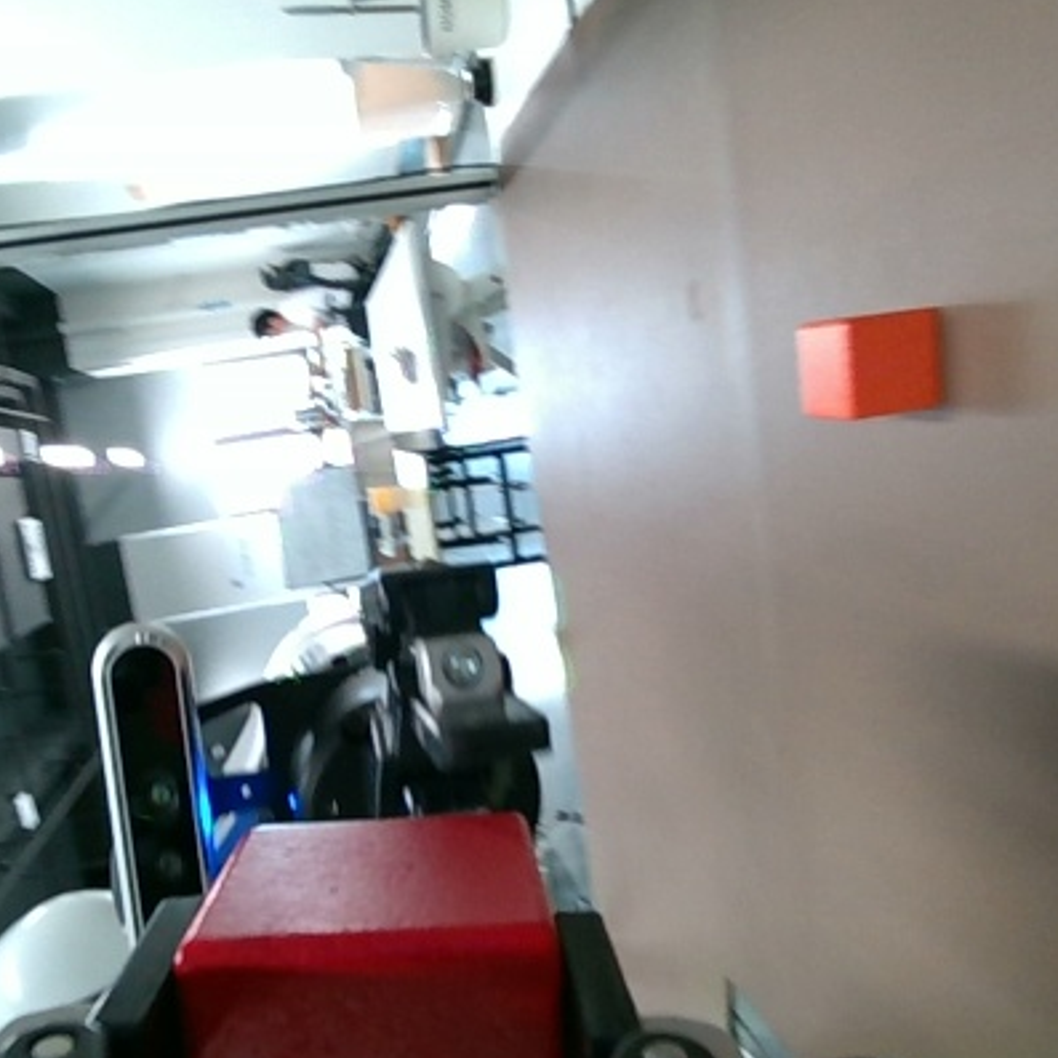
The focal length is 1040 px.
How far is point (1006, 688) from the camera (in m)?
0.497
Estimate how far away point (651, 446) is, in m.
0.960
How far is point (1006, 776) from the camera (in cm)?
50.8
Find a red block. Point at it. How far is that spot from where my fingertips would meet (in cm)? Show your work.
Where the fingertips would meet: pixel (391, 960), depth ~ 16.4 cm
Red block: pixel (366, 966), depth ~ 12.9 cm
Ahead = object depth - fingertip depth = 12.9 - 16.4 = -3.5 cm
Right of the fingertips ~ -0.1 cm
Down from the fingertips ~ -1.2 cm
Straight-line distance = sqrt(ahead**2 + right**2 + down**2) = sqrt((-3.5)**2 + (-0.1)**2 + (-1.2)**2) = 3.7 cm
